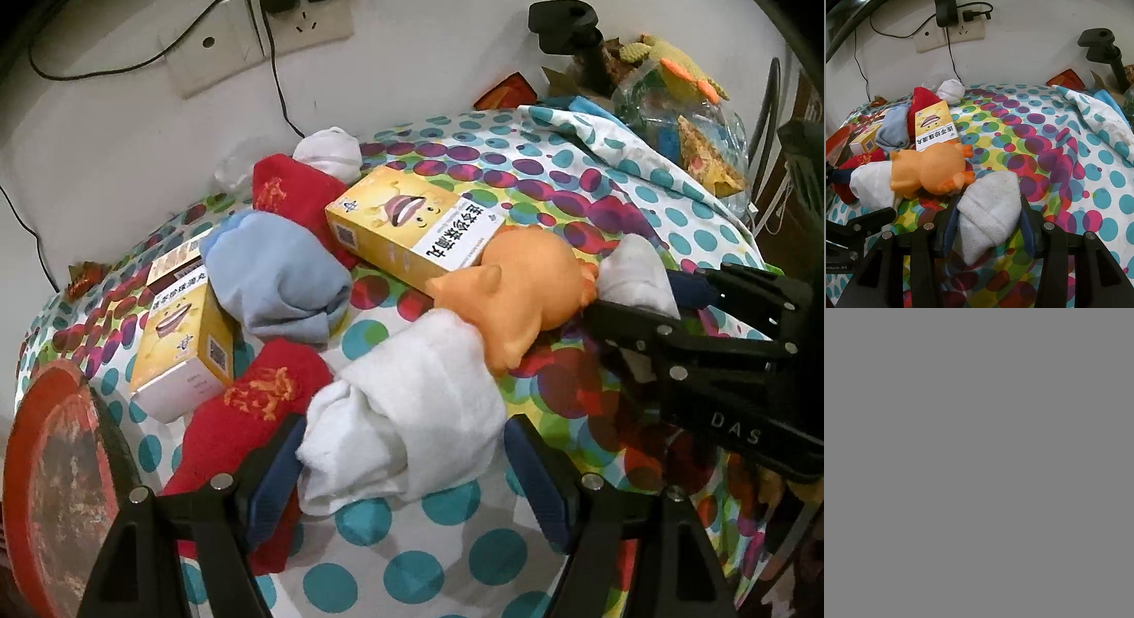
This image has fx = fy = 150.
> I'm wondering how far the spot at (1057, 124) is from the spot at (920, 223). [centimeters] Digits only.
21.1
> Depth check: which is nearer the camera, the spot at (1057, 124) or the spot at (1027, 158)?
spot at (1027, 158)
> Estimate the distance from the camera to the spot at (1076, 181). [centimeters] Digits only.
12.3
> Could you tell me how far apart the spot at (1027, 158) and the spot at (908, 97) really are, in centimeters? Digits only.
36.8
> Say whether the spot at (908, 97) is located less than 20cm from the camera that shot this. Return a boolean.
false
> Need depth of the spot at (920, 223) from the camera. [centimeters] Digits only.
12.1
